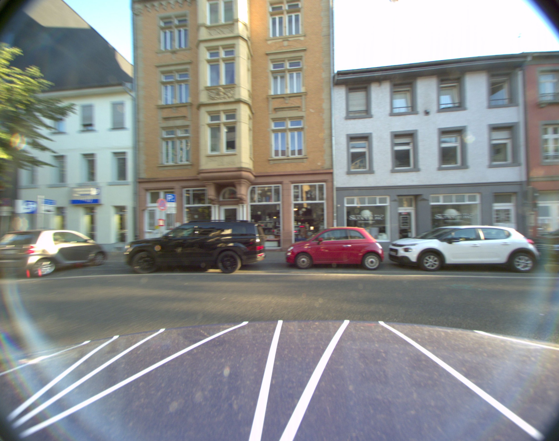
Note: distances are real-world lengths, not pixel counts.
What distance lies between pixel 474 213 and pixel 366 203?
566 centimetres

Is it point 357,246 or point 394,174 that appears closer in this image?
point 357,246

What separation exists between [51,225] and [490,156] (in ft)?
89.9

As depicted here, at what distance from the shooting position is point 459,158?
10356 mm

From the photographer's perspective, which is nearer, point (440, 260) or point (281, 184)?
point (440, 260)

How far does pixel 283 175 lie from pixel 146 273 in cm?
778

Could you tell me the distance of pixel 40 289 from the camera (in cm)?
543

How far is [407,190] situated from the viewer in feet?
34.1

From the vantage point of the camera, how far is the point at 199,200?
556 inches

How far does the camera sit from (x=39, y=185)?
12.9 metres

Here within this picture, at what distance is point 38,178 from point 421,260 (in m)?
21.8

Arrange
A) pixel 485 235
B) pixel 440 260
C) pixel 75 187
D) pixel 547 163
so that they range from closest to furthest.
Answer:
pixel 440 260 < pixel 485 235 < pixel 547 163 < pixel 75 187

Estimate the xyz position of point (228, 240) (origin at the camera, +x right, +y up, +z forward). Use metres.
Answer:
(-1.69, -0.58, 6.38)

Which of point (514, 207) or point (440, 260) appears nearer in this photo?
point (440, 260)

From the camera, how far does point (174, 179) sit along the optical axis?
11.7 meters

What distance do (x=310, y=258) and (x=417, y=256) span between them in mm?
3415

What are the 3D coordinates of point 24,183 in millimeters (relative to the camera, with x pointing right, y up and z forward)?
(-17087, 2624, 13113)

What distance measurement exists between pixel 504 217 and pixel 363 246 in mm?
10100

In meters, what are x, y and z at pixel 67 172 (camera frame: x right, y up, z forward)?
(-13.69, 3.25, 12.62)

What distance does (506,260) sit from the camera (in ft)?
19.7

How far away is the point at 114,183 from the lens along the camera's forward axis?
12.5 metres

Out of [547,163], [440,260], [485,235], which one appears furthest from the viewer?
[547,163]

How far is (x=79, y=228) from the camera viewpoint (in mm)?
12504
